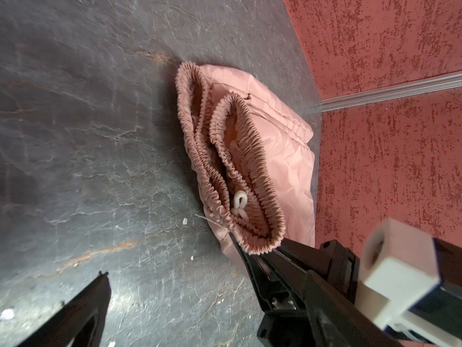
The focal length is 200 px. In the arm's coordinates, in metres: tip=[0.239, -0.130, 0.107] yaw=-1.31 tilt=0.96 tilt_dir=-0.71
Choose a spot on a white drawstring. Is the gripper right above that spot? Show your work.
White drawstring: at (240, 197)
Where the gripper would land: (110, 240)
Error right in the image ≈ 0.085 m
Error up in the image ≈ 0.031 m
Image right, in the arm's axes = (cos(yaw), sin(yaw)) = (cos(-1.31), sin(-1.31)) = (0.258, -0.966)
Image up, in the arm's axes = (-sin(yaw), cos(yaw)) = (0.966, 0.258)
Move = error right · image right + error up · image up = 0.085 · (0.258, -0.966) + 0.031 · (0.966, 0.258) = (0.052, -0.074) m
New position = tip + move = (0.239, -0.130) + (0.052, -0.074) = (0.291, -0.204) m
Distance to move = √(0.052² + (-0.074)²) = 0.090 m
Lined up (within 0.02 m)? 0.090 ≥ 0.02, so no
